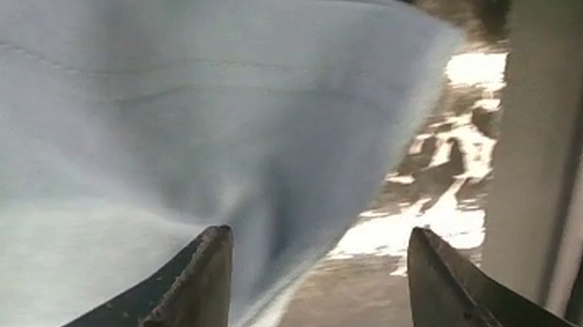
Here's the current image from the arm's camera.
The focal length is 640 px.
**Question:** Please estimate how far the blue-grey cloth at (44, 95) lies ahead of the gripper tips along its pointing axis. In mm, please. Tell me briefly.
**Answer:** About 21 millimeters, forward only.

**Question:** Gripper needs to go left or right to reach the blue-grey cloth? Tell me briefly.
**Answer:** Left.

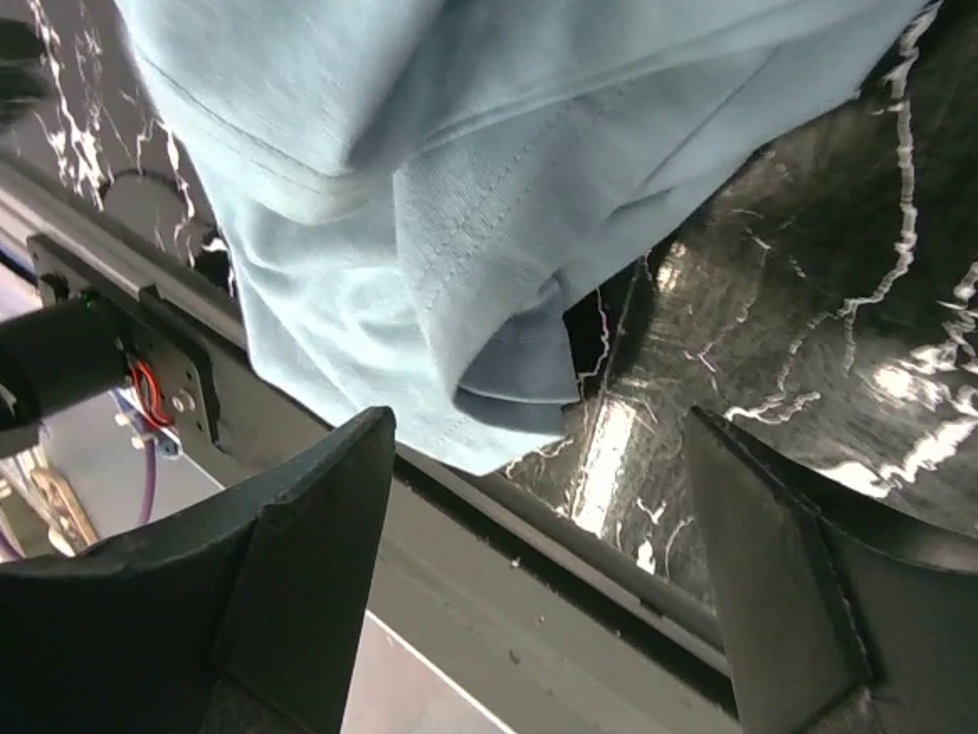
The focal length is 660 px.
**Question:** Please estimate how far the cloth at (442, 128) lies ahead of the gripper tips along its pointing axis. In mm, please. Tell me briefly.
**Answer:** About 37 millimeters, forward only.

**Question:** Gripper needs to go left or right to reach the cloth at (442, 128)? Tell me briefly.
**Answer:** Left.

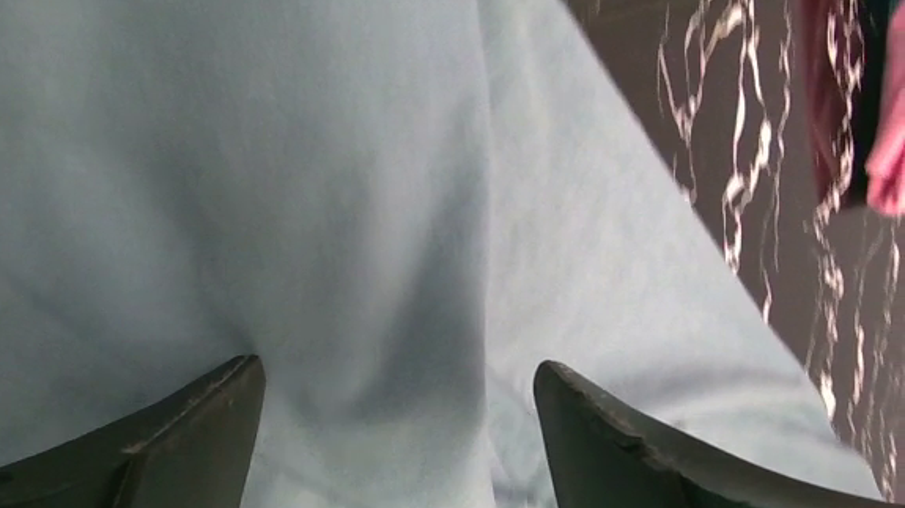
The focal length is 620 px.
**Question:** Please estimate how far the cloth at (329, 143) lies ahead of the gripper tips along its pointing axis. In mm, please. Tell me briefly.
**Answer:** About 44 millimeters, forward only.

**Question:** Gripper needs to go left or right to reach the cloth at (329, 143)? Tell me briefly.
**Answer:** Left.

